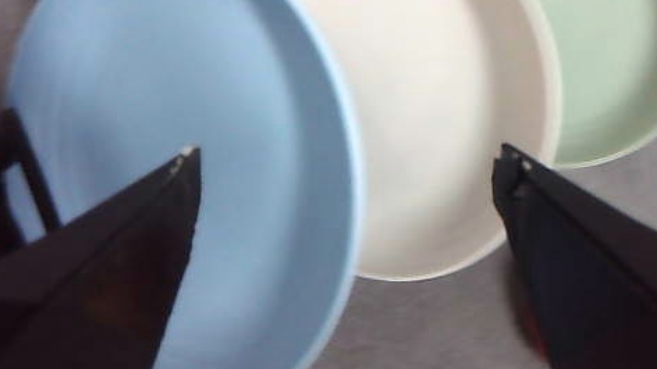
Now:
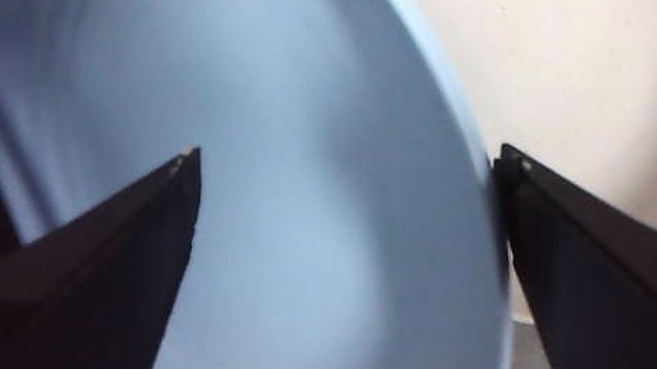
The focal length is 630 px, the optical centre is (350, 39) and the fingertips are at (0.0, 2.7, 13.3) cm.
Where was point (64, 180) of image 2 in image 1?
[63, 179]
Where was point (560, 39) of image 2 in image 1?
[415, 81]
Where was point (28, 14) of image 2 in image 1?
[56, 52]
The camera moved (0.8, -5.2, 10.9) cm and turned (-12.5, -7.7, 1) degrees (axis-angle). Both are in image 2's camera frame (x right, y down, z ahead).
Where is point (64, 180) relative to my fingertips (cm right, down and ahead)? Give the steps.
Same point in image 1: (63, 179)
Lens distortion: small
Corrected for the turn = (63, 179) rotated by (12.5, 7.7, -1) degrees = (167, 40)
Disparity in y = 40 - 180 = -140 px
Pixels from centre = 40 - 39 = 1 px
Depth = (focal length * move down - pixels from centre * move ahead) / disparity = (630 * (-5.2) - 1 * 10.9) / (-140) = (-3276 - 10.9) / (-140) = -3286.9 / (-140) = 23.5 cm
Right of the camera = (x - centre x) * depth / focal length = (64 - 350) * 23.5 / 630 = -10.7 cm
Down from the camera = (y - centre y) * depth / focal length = (180 - 39) * 23.5 / 630 = 5.3 cm
Offset = (right, down, depth) - fingertips = (-10.7, 5.3, 23.5) - (0.0, 2.7, 13.3) = (-10.7, 2.6, 10.2) cm
If I closed now, would that point be between the fingertips? no
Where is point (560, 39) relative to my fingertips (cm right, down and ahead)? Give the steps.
Same point in image 1: (415, 81)
Lens distortion: small
Corrected for the turn = (415, 81) rotated by (12.5, 7.7, -1) degrees = (503, -60)
Disparity in y = -60 - 39 = -99 px
Pixels from centre = -60 - 39 = -99 px
Depth = (focal length * move down - pixels from centre * move ahead) / disparity = (630 * (-5.2) - (-99) * 10.9) / (-99) = (-3276 - (-1079.1)) / (-99) = -2196.9 / (-99) = 22.2 cm
Right of the camera = (x - centre x) * depth / focal length = (560 - 350) * 22.2 / 630 = 7.4 cm
Down from the camera = (y - centre y) * depth / focal length = (39 - 39) * 22.2 / 630 = 0.0 cm
Offset = (right, down, depth) - fingertips = (7.4, 0.0, 22.2) - (0.0, 2.7, 13.3) = (7.4, -2.7, 8.9) cm
If I closed now, would that point be between the fingertips? no
